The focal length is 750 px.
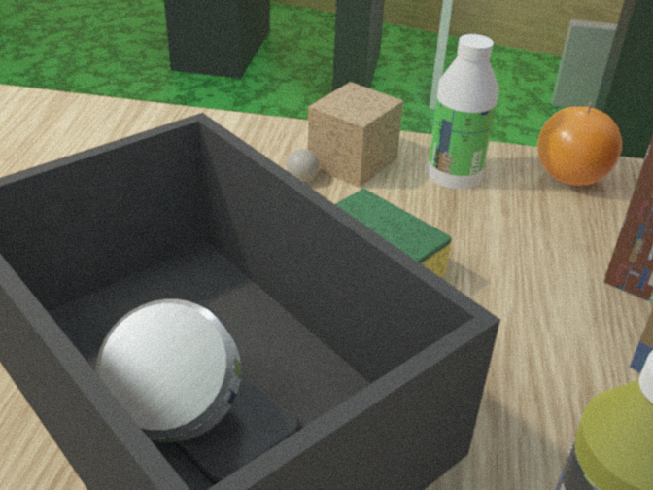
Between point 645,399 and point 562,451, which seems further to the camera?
point 562,451

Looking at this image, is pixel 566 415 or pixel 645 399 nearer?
pixel 645 399

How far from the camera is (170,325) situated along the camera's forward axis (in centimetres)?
46.6

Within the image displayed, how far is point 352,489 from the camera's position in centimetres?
39.4

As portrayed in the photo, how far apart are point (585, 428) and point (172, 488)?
0.651 feet

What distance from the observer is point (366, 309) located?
0.496 m

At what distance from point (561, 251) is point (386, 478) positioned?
0.327m

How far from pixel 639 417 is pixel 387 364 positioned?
0.189m

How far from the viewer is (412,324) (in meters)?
0.462

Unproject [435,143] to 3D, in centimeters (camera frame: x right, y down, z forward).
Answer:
(10.6, -9.8, 72.5)

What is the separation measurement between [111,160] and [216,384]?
194mm

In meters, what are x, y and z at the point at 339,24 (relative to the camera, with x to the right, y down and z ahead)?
(0.046, -0.772, 2.637)

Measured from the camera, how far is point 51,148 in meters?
0.770

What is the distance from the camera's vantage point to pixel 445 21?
2673 mm

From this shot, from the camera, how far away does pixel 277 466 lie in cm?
33.3

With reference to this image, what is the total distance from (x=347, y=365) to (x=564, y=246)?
25.0 centimetres

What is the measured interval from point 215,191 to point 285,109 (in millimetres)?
2290

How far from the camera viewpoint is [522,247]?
0.665m

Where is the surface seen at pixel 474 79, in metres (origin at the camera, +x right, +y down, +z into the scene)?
(0.134, -0.150, 0.675)

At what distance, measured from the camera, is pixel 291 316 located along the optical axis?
22.83 inches
